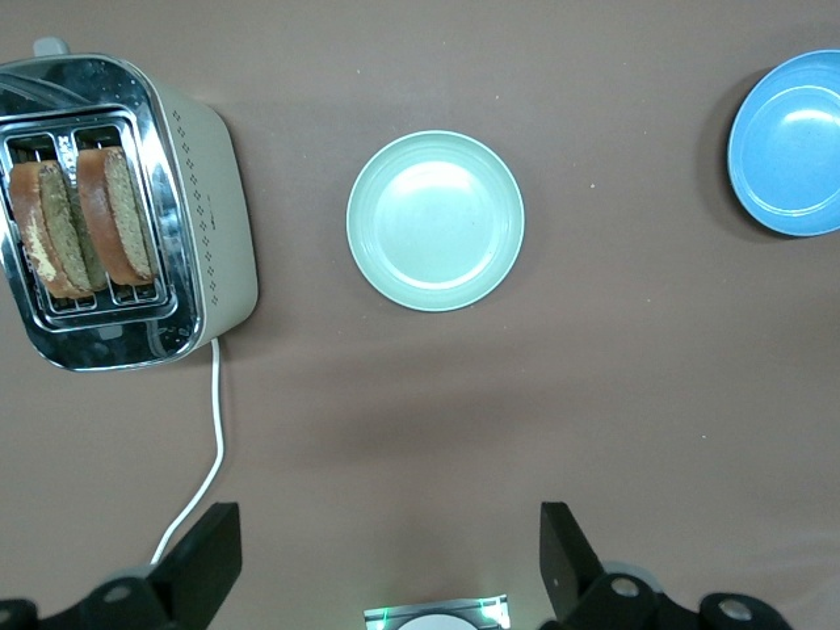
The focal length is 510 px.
Judging by the camera image, is 'the gripper is not to the left of the toaster' false or true? -> true
After a quarter turn to the left, which edge would the toaster be closer to, the bottom or top? -> bottom
